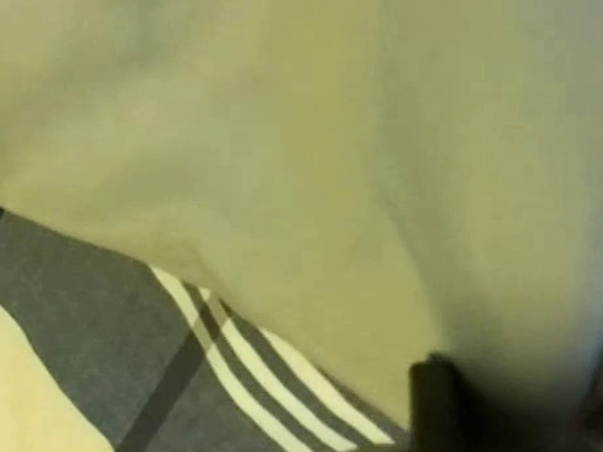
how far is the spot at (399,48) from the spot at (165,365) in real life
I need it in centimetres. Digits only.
15.0

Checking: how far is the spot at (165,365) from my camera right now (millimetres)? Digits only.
267

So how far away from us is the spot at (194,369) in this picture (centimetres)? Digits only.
25.9

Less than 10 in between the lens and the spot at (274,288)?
Yes.

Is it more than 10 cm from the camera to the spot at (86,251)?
Yes.

